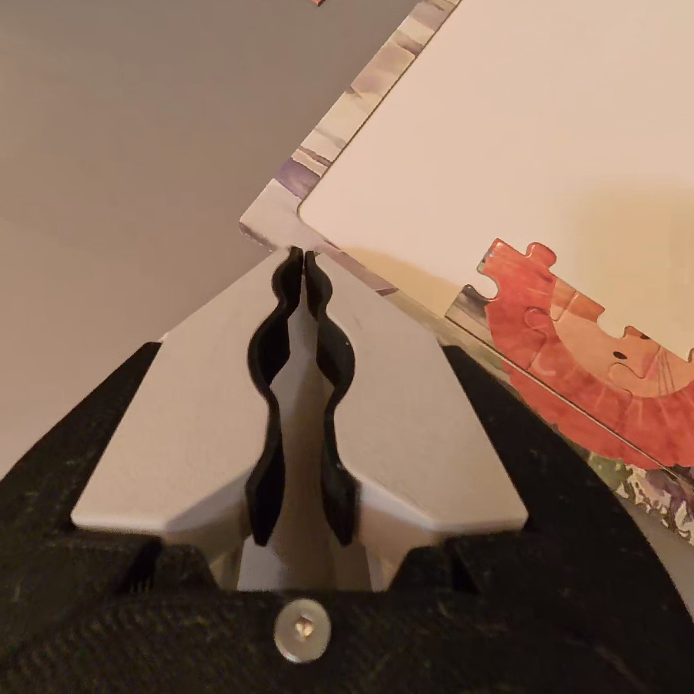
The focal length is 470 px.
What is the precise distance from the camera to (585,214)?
0.172 meters

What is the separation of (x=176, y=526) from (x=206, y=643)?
0.058ft

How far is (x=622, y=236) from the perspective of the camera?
17.2 cm

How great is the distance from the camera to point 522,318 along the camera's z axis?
6.42 inches

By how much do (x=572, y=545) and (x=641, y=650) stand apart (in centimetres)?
1.2

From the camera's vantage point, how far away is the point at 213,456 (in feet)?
0.243

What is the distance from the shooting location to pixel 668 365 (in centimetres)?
16.5

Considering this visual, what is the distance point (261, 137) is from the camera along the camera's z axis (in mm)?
164

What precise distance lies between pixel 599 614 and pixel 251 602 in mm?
40

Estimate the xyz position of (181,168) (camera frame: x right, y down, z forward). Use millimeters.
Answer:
(-59, -64, 159)

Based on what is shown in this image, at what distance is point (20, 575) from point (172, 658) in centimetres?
2.4

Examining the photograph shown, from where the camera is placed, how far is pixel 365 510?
0.073m

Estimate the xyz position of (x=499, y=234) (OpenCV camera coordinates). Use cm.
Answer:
(5.2, -4.0, 16.7)

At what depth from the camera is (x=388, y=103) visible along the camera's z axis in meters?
0.171

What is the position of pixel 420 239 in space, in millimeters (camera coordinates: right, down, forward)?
(25, -38, 164)

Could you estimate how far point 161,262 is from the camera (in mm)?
153
